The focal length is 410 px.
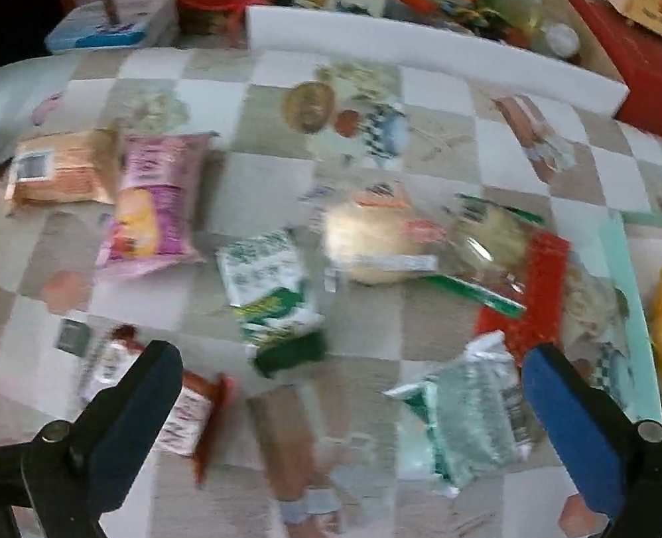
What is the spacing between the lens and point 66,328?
8.09 inches

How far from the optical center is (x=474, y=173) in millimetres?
282

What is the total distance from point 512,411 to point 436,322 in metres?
0.071

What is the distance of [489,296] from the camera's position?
0.222m

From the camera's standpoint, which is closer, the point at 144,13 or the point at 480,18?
the point at 144,13

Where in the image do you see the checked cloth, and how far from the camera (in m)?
(438,145), 0.289 m

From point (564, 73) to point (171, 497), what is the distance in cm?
46.7

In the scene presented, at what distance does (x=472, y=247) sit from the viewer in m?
0.228

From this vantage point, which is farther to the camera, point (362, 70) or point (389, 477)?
point (362, 70)

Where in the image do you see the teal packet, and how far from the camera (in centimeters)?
[465, 417], 17.7 centimeters

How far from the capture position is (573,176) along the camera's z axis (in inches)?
11.45

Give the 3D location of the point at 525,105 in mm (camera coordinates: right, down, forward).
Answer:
(176, -145, 318)

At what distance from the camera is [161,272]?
0.228 meters

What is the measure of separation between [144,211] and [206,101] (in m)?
0.126

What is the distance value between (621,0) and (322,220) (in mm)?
588

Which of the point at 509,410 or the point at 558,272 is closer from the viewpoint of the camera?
the point at 509,410

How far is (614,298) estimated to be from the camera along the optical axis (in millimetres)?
247

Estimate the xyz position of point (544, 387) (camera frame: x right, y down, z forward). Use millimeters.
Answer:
(55, 32, 93)

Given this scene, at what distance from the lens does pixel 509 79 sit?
33.9 cm
